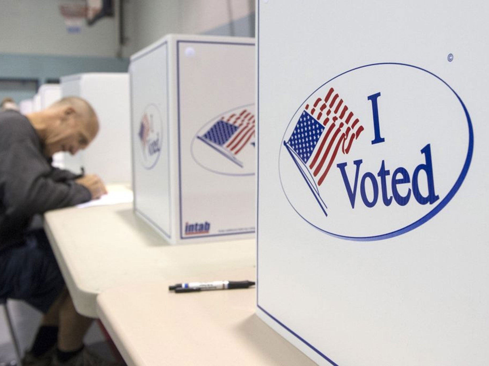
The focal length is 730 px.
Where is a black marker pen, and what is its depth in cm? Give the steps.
Location: (210, 285)
Edge pixels: (168, 288), (254, 283)
Apparent span = sqrt((254 - 168)^2 + (288 - 283)^2) = 86 px
True span ≈ 13.9 cm
Depth = focal length * true span / apparent span = 730 * 13.9 / 86 = 118.0 cm
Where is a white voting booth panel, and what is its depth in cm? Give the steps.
Location: (195, 137)
Edge pixels: (192, 36), (198, 241)
Apparent span = sqrt((198 - 192)^2 + (241 - 36)^2) = 205 px
True span ≈ 40.2 cm
Depth = focal length * true span / apparent span = 730 * 40.2 / 205 = 143.2 cm
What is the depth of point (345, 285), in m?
0.913
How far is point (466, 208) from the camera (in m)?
0.782
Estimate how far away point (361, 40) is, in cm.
86.8
